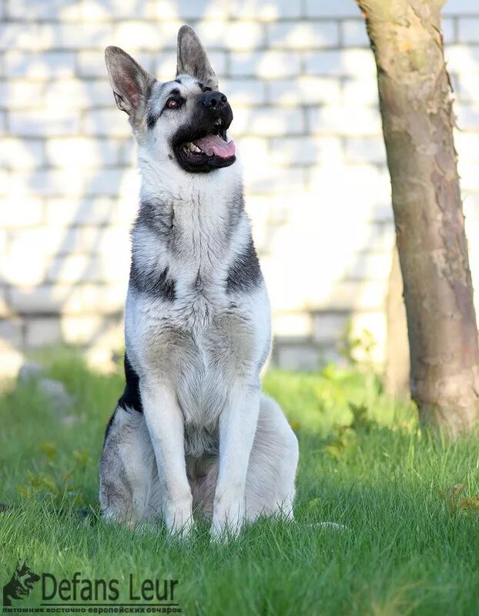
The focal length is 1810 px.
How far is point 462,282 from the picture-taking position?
9977mm

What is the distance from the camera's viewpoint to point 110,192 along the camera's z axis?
17766 millimetres

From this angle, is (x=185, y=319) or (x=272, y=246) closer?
(x=185, y=319)

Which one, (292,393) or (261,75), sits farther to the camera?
(261,75)

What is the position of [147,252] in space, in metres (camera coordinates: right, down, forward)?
(-0.38, -0.23, 7.51)

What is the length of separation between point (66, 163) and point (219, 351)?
10.8 metres

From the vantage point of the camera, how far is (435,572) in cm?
545

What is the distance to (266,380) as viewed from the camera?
1525 centimetres

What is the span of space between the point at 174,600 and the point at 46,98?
12.9m

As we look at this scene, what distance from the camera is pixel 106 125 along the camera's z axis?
58.1ft

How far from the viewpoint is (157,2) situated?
57.7 feet

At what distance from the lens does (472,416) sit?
9.77 m

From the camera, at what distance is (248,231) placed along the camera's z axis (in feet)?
25.3

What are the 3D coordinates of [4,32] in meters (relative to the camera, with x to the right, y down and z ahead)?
(-2.30, -2.69, 17.67)

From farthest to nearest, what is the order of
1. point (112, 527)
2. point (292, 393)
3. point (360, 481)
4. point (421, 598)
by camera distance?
1. point (292, 393)
2. point (360, 481)
3. point (112, 527)
4. point (421, 598)

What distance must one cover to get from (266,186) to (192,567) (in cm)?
1190

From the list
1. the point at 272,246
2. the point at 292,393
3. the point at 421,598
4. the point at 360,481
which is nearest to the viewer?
the point at 421,598

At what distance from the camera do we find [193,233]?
7.50 m

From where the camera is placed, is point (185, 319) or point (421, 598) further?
point (185, 319)

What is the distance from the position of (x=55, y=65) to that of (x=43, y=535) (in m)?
11.5

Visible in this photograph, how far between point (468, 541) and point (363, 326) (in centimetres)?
1140

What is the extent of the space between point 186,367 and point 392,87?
3114mm

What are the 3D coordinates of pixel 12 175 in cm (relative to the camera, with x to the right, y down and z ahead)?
(-223, -130, 1775)
